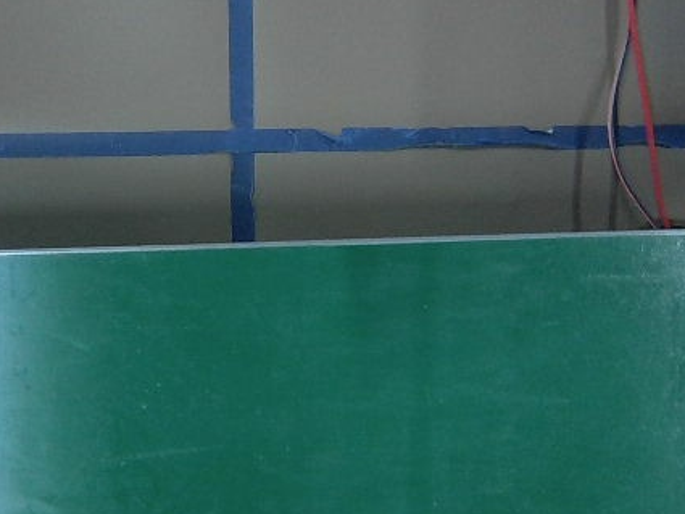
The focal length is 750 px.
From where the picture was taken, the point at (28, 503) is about 0.246 m away.
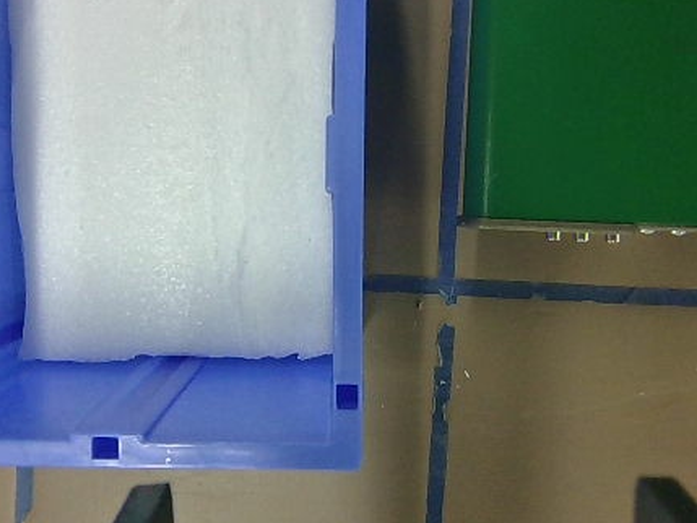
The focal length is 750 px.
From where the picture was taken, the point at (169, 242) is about 0.389 m away.
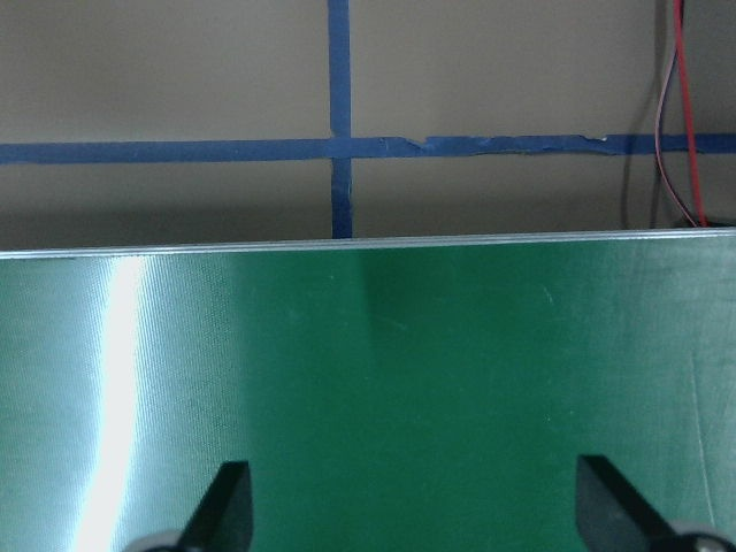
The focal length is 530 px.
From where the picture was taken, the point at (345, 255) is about 0.203 m away.
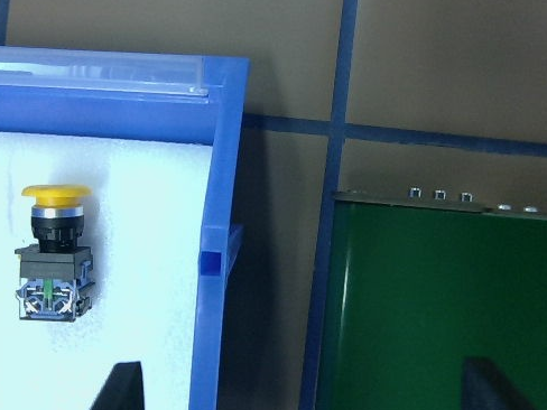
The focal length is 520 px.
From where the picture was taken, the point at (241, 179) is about 0.351 m away.
